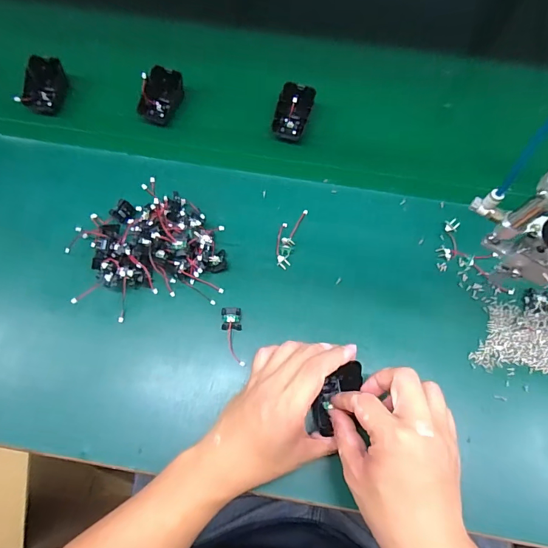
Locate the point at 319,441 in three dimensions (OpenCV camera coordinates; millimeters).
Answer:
(41, 154, 367)

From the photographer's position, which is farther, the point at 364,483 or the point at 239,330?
the point at 239,330

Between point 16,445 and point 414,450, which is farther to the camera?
point 16,445

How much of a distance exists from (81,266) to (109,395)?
148 millimetres

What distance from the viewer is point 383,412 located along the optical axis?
31.8 centimetres

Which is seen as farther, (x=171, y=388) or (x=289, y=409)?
(x=171, y=388)

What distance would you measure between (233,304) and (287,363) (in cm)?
10.7

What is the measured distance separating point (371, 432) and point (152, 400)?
0.221 meters

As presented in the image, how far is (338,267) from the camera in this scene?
46.0 cm

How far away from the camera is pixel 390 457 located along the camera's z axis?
29.7 centimetres

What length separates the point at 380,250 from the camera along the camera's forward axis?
46.7 centimetres

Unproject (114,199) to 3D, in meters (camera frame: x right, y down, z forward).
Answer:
(-0.192, -0.090, 0.482)

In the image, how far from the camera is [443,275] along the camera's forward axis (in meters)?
0.456

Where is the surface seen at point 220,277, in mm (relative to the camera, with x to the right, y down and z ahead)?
(-60, 4, 454)

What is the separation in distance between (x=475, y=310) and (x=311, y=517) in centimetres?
32.6

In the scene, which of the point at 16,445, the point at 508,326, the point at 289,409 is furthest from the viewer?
the point at 508,326

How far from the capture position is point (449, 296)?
1.469ft

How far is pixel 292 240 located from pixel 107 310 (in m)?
0.221

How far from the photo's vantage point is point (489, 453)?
1.297 ft

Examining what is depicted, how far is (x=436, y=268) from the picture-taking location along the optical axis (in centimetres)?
45.8

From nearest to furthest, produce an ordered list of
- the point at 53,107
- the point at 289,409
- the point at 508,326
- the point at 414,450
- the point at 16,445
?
the point at 414,450 < the point at 289,409 < the point at 16,445 < the point at 508,326 < the point at 53,107

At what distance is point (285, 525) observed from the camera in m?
0.492

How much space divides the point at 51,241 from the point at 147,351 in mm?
177
